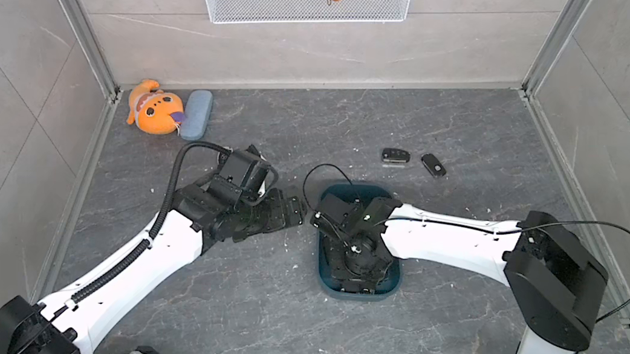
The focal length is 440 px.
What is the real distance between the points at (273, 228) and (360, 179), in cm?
38.1
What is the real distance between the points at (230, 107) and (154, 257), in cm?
72.1
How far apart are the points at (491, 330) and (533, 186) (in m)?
0.37
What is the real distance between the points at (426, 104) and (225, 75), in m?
0.56
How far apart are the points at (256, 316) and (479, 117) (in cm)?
75.3
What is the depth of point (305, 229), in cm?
96.1
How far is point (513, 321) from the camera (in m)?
0.84
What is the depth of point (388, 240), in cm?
60.7
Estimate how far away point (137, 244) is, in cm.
50.8
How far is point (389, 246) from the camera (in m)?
0.61
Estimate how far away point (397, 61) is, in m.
1.21
